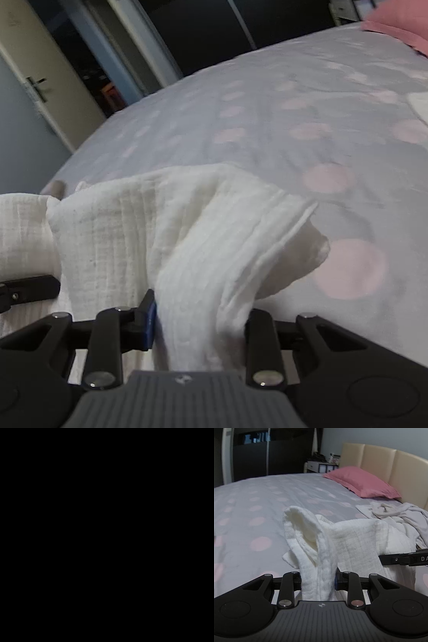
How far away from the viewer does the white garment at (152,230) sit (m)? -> about 0.14 metres
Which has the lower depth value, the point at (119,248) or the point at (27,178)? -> the point at (119,248)
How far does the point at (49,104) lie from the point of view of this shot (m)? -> about 1.81 metres
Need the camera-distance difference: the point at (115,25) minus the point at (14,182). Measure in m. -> about 1.35 metres
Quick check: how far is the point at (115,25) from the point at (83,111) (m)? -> about 1.69 metres
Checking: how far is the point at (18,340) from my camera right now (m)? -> about 0.06 metres
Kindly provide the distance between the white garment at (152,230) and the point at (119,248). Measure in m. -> about 0.02 metres
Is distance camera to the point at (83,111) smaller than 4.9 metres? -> yes
